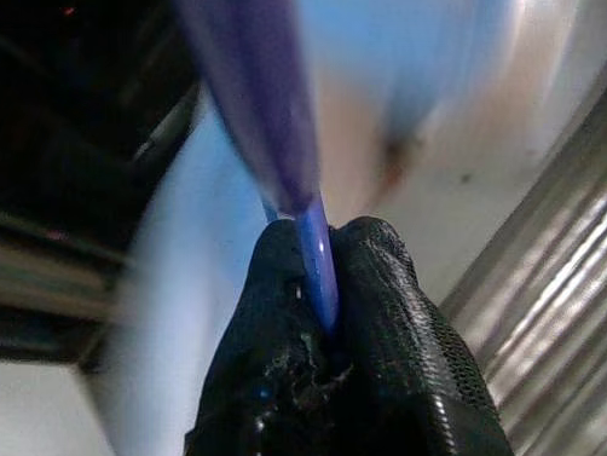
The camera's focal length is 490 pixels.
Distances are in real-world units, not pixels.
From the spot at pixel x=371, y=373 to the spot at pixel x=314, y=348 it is 9 millimeters.
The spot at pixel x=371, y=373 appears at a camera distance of 60 millimeters.
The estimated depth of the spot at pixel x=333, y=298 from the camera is 69 millimeters.
